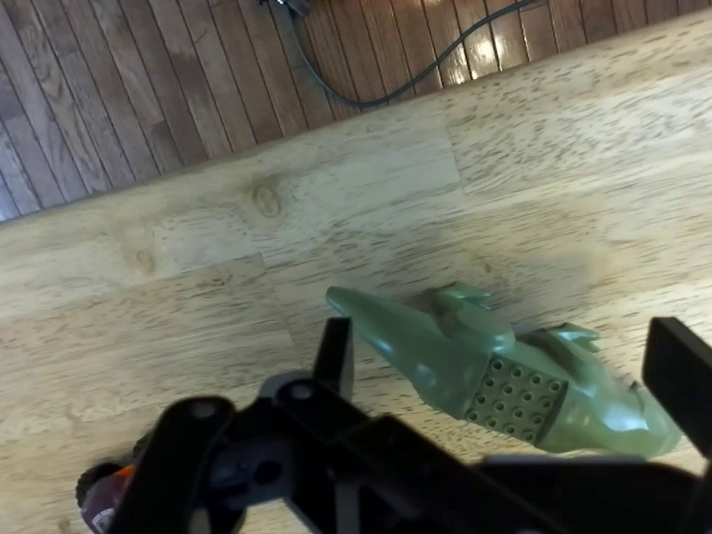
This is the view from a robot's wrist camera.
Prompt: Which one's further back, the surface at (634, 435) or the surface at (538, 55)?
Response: surface at (538, 55)

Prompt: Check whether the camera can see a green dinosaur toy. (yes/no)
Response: Yes.

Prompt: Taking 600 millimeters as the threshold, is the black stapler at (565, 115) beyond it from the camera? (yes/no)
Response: Not found.

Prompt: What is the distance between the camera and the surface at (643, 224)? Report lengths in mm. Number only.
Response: 229

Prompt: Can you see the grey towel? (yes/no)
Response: No.

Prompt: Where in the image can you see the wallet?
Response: Not in frame.

